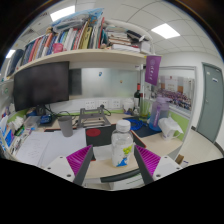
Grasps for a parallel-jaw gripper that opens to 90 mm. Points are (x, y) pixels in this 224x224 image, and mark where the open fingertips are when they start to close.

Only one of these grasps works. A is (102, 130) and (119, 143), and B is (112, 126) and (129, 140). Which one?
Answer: B

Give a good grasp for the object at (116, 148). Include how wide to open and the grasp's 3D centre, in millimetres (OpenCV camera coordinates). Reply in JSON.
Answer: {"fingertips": [[111, 132], [134, 134]], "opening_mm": 67, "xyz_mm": [29, 62, 243]}

